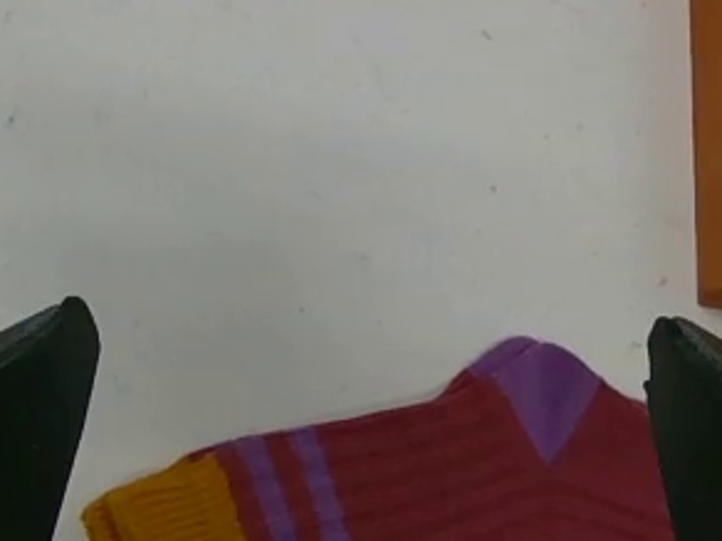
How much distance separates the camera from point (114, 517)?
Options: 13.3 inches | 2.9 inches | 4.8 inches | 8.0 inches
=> 13.3 inches
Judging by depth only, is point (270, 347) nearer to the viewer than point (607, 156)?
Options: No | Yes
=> Yes
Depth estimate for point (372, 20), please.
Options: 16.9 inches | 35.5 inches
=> 16.9 inches
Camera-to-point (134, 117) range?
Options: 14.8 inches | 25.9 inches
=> 14.8 inches
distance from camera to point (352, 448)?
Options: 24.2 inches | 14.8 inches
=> 14.8 inches
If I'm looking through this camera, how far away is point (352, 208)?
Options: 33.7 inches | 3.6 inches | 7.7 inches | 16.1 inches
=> 16.1 inches
